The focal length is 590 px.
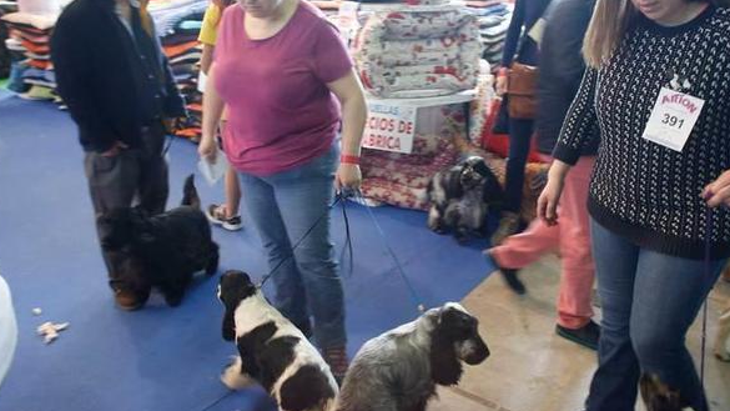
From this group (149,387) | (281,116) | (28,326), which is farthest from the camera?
(28,326)

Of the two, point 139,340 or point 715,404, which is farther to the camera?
point 139,340

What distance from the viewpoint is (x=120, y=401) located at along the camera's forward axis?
2.39m

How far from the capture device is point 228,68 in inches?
78.6

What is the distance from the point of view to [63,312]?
3031 millimetres

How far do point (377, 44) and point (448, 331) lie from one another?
7.60 ft

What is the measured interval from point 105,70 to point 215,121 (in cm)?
56

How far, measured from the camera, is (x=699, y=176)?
1388 mm

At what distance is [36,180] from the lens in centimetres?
481

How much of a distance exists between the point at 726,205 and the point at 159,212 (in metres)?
2.69

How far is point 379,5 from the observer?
3.74 metres

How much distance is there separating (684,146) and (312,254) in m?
1.31

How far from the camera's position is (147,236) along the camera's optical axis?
291cm

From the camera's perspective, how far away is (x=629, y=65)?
143 centimetres

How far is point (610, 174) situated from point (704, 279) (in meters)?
0.35

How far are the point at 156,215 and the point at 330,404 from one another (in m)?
1.60

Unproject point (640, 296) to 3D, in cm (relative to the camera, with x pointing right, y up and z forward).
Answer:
(74, -25, 157)

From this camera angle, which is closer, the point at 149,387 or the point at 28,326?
the point at 149,387

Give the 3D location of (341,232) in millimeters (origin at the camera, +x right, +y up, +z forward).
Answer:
(-149, -177, 3848)

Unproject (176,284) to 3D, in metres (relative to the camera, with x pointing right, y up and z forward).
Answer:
(-0.95, -0.40, 3.05)

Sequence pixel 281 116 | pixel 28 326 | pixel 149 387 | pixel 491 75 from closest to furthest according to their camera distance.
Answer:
pixel 281 116
pixel 149 387
pixel 28 326
pixel 491 75

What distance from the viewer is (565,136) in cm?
177

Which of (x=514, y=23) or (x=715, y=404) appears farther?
(x=514, y=23)
